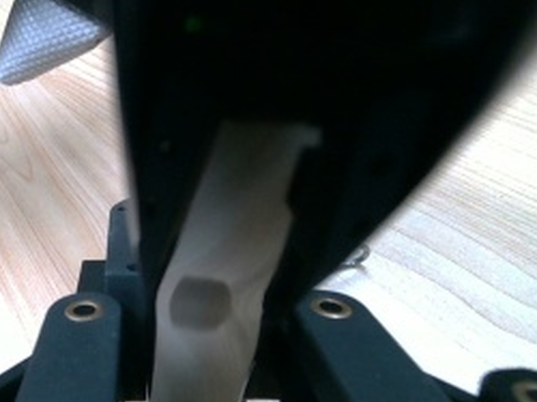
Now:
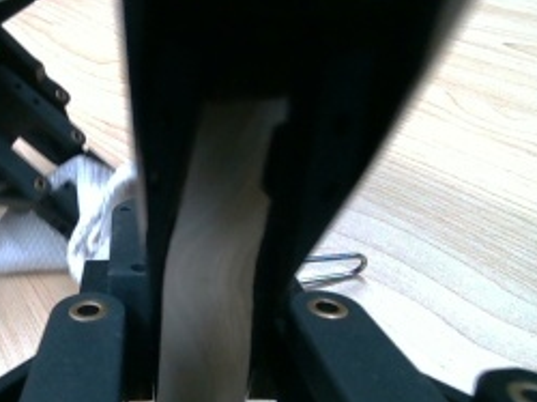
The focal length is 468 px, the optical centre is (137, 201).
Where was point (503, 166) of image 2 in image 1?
[527, 152]
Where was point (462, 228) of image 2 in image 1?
[484, 213]
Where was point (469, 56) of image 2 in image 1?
hidden
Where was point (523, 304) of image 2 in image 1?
out of view
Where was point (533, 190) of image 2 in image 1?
out of view
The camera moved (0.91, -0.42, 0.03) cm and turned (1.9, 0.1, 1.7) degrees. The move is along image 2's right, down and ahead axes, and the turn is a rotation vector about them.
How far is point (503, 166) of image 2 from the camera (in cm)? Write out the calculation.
In image 1: (527, 152)
Lens distortion: small
Without the rotation = (527, 152) rotated by (-1.9, -0.1, -1.7) degrees = (523, 156)
Parallax in x = 523 - 503 = 20 px
Pixels from centre = 523 - 137 = 386 px
Depth = (focal length * move right - pixels from centre * move ahead) / parallax = (468 * 0.91 - 386 * 0.03) / 20 = (425.88 - 11.58) / 20 = 414.3 / 20 = 20.7 cm
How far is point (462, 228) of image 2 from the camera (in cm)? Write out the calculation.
In image 1: (484, 213)
Lens distortion: small
Without the rotation = (484, 213) rotated by (-1.9, -0.1, -1.7) degrees = (484, 218)
Parallax in x = 484 - 462 = 22 px
Pixels from centre = 484 - 137 = 347 px
Depth = (focal length * move right - pixels from centre * move ahead) / parallax = (468 * 0.91 - 347 * 0.03) / 22 = (425.88 - 10.41) / 22 = 415.47 / 22 = 18.9 cm
